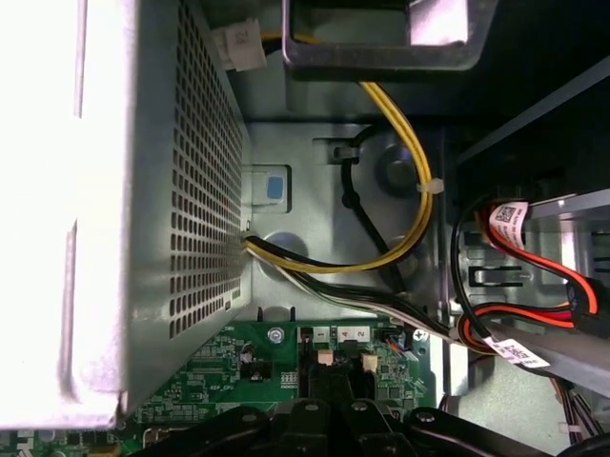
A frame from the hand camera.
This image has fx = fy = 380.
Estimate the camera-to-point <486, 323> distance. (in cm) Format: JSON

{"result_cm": 15.7}

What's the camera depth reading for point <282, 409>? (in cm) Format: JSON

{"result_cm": 10.5}

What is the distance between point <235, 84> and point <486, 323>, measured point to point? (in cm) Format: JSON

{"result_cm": 14.7}

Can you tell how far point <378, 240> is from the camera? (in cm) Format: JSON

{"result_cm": 20.3}

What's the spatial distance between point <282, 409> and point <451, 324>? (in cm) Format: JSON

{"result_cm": 12.4}

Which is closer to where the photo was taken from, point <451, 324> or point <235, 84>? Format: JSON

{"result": "point <235, 84>"}

